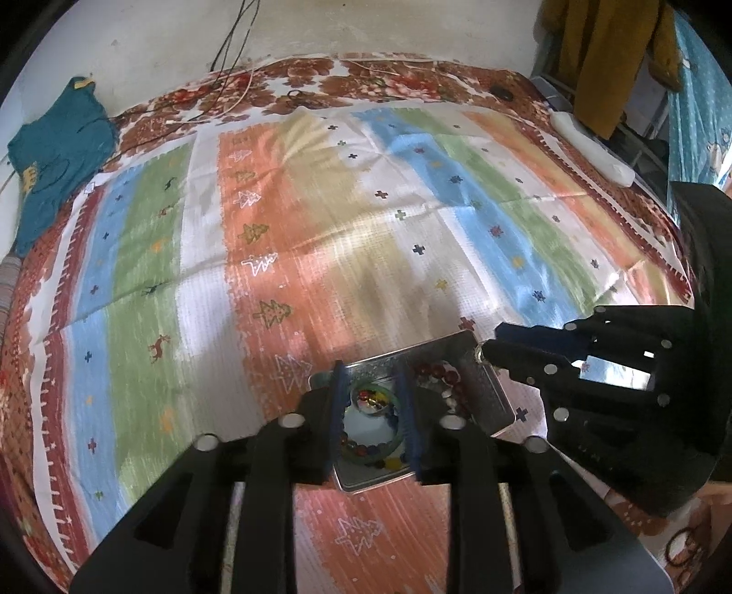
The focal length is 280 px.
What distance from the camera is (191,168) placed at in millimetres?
396

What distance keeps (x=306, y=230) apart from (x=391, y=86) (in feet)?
2.16

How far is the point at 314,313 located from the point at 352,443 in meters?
0.14

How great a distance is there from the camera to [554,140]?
27.23 inches

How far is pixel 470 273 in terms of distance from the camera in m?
0.34

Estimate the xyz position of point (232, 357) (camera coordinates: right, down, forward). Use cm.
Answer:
(-13.6, 5.4, 24.8)

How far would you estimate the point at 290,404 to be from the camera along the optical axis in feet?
0.78

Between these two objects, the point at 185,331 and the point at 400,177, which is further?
the point at 400,177

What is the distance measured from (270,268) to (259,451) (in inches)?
10.68

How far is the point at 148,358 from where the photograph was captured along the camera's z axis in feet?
0.76

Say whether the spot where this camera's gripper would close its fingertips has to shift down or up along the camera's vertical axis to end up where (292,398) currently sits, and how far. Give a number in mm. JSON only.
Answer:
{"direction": "down", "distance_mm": 54}

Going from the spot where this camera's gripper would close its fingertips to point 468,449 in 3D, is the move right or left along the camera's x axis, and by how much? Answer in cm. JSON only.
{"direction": "right", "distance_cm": 2.6}

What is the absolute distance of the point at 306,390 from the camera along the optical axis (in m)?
0.25

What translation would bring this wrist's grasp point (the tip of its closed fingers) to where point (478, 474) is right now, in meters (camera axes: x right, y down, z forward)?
(0.026, 0.007, -0.076)

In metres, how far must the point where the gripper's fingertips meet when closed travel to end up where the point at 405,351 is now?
0.09

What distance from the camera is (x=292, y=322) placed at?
0.28 meters

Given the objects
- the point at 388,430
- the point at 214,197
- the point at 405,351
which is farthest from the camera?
the point at 214,197

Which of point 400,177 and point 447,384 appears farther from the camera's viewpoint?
point 400,177

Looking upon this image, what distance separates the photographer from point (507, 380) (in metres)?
0.26

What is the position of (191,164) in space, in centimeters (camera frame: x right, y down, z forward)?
(-33.7, -25.7, 40.2)

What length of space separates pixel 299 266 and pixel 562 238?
446mm

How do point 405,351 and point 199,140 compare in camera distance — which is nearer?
point 405,351

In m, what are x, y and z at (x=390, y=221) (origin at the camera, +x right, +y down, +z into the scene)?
(0.025, -0.107, 0.363)

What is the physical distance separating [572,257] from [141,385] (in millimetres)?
640

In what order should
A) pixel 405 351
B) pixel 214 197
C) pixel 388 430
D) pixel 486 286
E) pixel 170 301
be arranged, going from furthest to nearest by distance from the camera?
pixel 214 197
pixel 486 286
pixel 170 301
pixel 388 430
pixel 405 351

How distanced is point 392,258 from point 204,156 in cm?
42.0

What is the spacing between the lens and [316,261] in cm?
32.1
